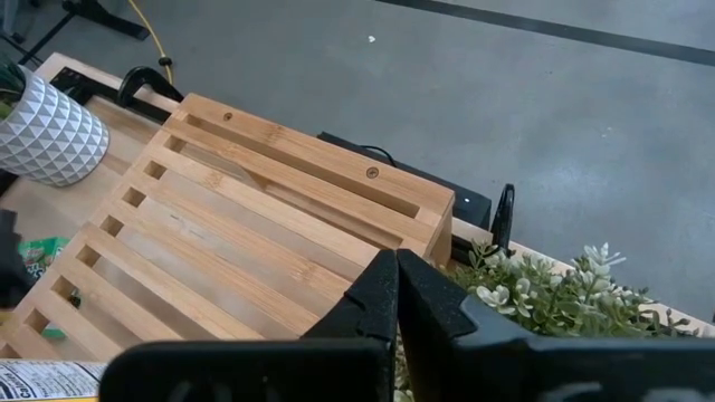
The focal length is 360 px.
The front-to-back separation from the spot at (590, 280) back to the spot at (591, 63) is 1.27 m.
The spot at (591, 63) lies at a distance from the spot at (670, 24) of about 0.36 m.
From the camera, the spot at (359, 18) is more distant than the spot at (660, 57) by 0.46 m.
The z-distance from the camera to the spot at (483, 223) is 0.76 m.
